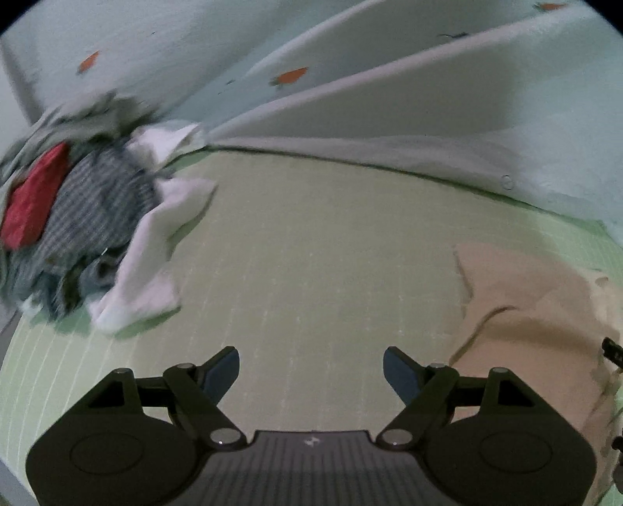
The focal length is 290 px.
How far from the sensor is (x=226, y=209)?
1.367ft

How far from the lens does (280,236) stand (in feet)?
1.25

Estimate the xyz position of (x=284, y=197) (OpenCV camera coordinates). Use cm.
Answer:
(-4.0, -13.1, 43.1)

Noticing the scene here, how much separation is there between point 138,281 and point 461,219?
0.46 meters

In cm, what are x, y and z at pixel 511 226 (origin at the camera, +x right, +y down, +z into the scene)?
(34.1, -9.7, 40.4)

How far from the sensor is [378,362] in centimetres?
28.4

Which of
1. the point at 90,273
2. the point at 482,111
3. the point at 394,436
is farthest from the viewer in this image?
the point at 482,111

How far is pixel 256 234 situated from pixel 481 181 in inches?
15.87

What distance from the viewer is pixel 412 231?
38.9 cm

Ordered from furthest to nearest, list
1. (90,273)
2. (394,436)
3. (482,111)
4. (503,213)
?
(503,213) → (482,111) → (90,273) → (394,436)

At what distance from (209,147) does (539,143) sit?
2.076 ft

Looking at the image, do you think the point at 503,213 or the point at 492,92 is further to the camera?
the point at 503,213

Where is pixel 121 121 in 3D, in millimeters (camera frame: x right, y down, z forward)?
(-360, -306, 401)

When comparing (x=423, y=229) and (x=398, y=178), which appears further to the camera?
(x=398, y=178)

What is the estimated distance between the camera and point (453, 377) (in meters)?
0.09

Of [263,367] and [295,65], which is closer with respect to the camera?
[263,367]

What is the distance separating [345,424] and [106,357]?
0.28 metres

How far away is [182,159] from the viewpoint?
0.51 meters

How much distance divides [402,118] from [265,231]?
0.940ft

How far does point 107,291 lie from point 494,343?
475mm

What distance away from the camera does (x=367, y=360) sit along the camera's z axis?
286mm

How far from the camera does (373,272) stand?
0.35 meters

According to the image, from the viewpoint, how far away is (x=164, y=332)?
30.1cm
